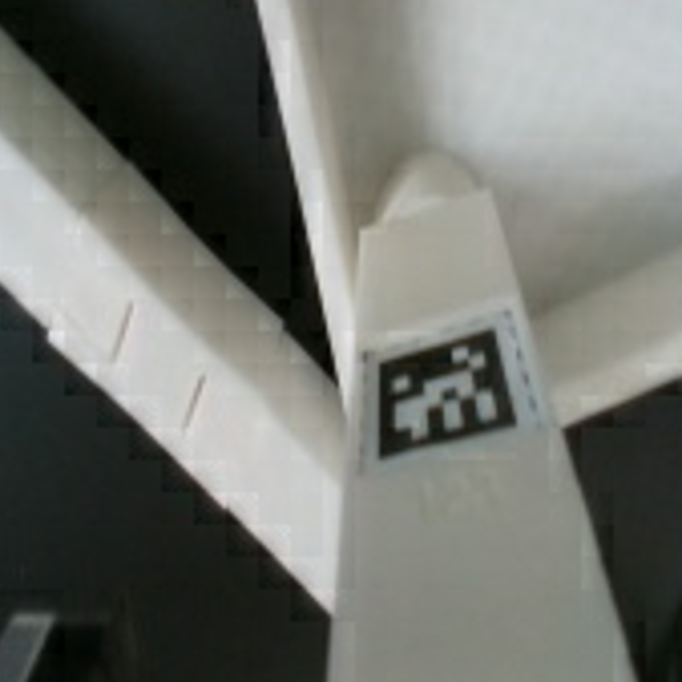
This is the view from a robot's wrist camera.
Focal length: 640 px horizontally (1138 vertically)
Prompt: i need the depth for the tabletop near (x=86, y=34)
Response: 17.3 cm or so.

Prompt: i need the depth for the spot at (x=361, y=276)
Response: 13.0 cm or so.

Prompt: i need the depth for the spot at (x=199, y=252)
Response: 17.6 cm or so.

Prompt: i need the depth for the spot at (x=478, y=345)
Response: 10.4 cm or so.

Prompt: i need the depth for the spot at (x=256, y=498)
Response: 16.9 cm or so.

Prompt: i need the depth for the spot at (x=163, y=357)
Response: 16.2 cm or so.

